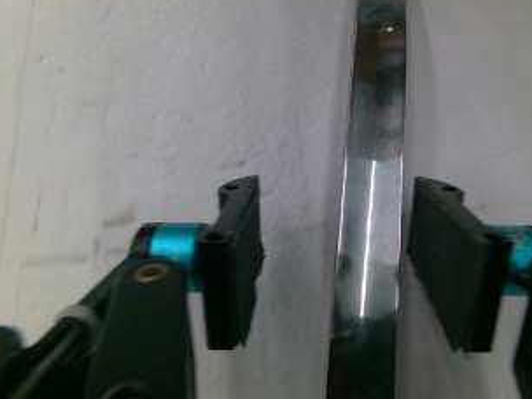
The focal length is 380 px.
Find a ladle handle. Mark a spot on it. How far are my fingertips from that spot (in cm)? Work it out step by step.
Where the fingertips would meet: at (331, 214), depth ≈ 11.4 cm
Ladle handle: at (370, 198), depth ≈ 9.4 cm
Forward = object depth - fingertip depth = 9.4 - 11.4 = -2.0 cm
Right of the fingertips ≈ 0.8 cm
Down from the fingertips ≈ -0.5 cm
Total distance = √(forward² + right² + down²) = √((-2.0)² + 0.8² + (-0.5)²) = 2.2 cm
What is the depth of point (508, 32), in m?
0.133
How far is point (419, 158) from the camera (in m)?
0.121
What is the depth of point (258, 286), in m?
0.111
